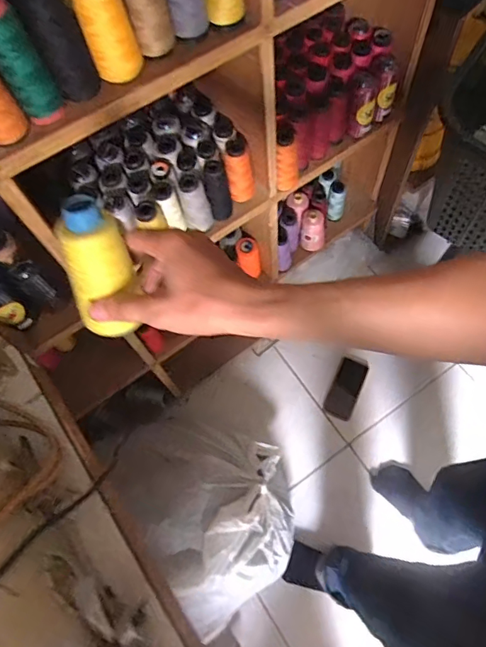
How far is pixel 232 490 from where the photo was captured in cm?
105.2

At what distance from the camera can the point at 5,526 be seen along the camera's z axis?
1.577 feet

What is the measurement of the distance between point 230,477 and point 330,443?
34.1 centimetres

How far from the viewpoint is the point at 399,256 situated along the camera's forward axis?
1.489 metres

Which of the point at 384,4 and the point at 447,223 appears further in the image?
the point at 447,223

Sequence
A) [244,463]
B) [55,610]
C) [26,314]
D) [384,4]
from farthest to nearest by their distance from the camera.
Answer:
[244,463]
[384,4]
[26,314]
[55,610]

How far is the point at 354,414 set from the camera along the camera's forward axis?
4.251 feet

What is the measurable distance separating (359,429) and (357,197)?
0.623 m

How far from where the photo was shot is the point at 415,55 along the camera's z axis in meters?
0.870

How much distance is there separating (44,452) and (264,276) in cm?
63.9

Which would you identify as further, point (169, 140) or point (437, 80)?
point (437, 80)

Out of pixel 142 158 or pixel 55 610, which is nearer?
pixel 55 610

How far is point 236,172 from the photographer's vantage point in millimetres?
738

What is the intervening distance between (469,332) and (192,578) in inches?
32.04

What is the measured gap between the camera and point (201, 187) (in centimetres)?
70.7

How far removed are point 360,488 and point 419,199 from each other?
102.7 centimetres

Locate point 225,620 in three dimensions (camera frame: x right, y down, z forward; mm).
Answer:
(-36, 639, 1049)

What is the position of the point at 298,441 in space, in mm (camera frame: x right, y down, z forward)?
(151, 319, 1287)

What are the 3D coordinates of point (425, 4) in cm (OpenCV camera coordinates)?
(30.8, -54.1, 75.4)

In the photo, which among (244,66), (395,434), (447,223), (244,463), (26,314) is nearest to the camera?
(244,66)

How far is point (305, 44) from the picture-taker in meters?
0.784

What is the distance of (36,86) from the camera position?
43.4 centimetres

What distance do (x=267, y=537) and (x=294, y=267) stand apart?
60.3 centimetres
